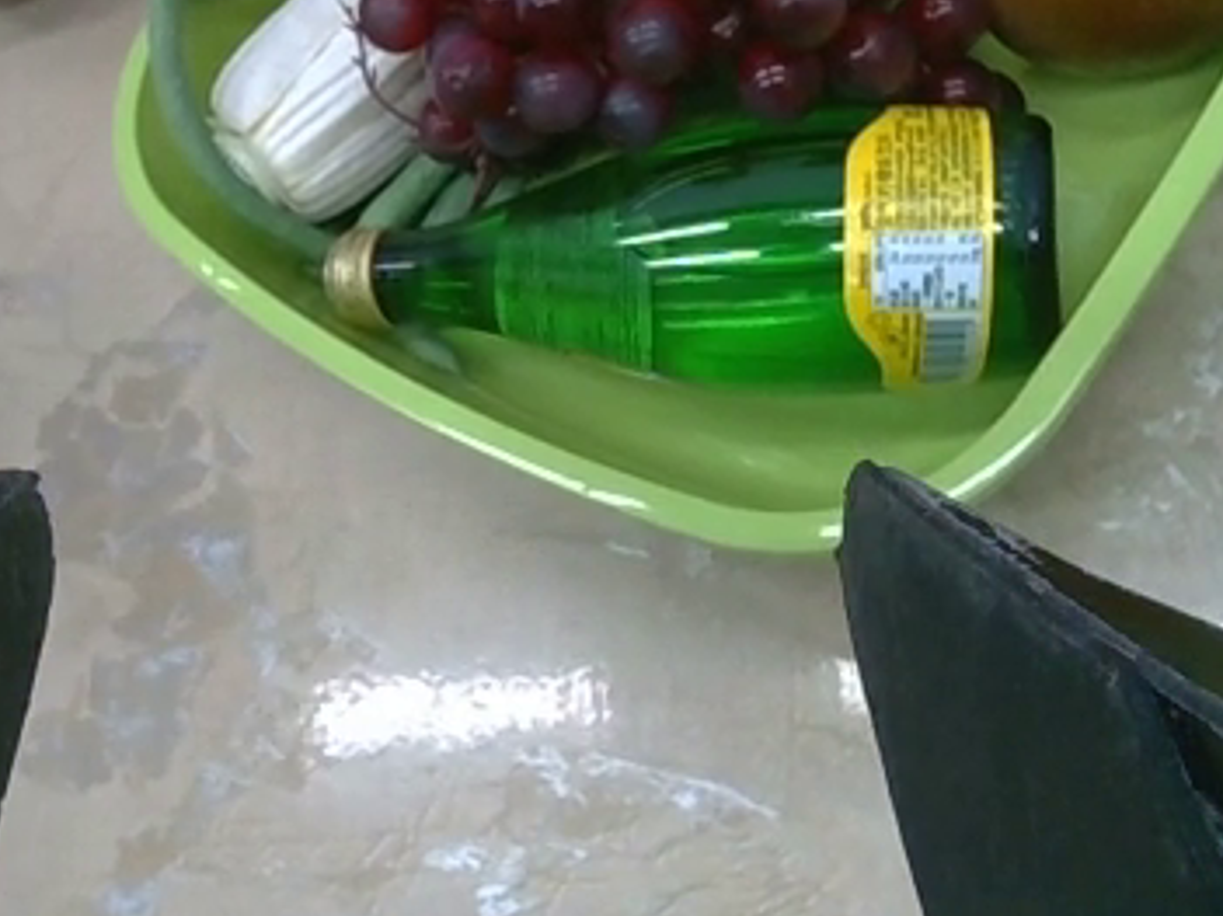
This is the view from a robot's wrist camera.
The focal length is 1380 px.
Prompt: Ignore everything else; how wide is the green bottle at pixel (x=848, y=245)?
A. 6.0 cm
B. 4.0 cm
C. 2.6 cm
Response: A

Prompt: For the log: distance between the green tray at pixel (x=747, y=471) and the green bottle at pixel (x=848, y=245)?
A. 13.1 cm
B. 7.6 cm
Response: B

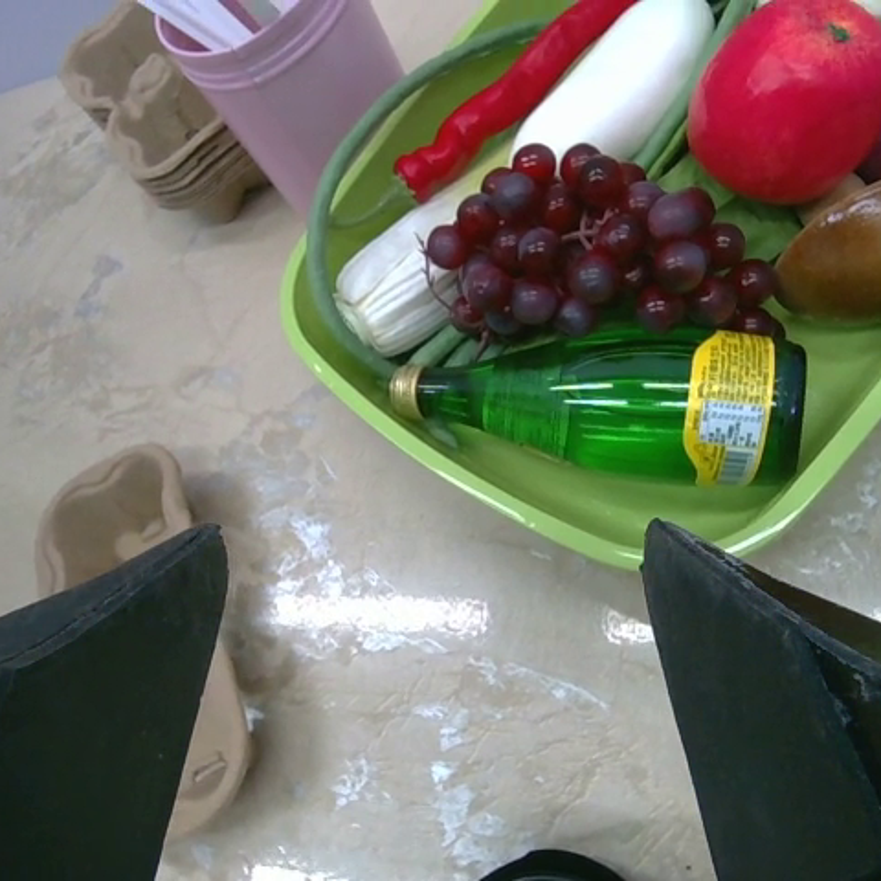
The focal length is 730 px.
Prompt: For the log: distance between the green tray at pixel (x=590, y=512) and the green bottle at pixel (x=691, y=404)?
A. 5.7 cm
B. 4.0 cm
C. 2.8 cm
D. 8.2 cm
Response: D

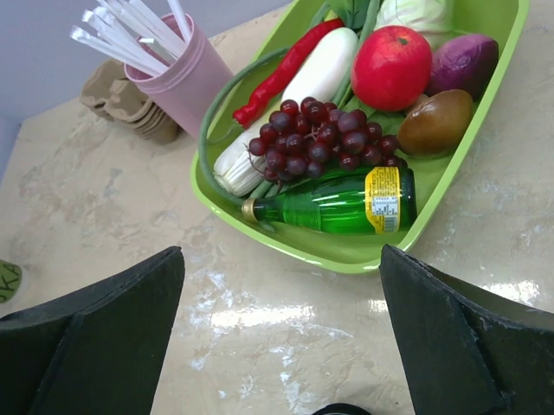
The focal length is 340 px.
Prompt: For the log: distance between the green tray at pixel (x=499, y=19) and the green bottle at pixel (x=364, y=201)?
A. 24.6 cm
B. 40.8 cm
Response: A

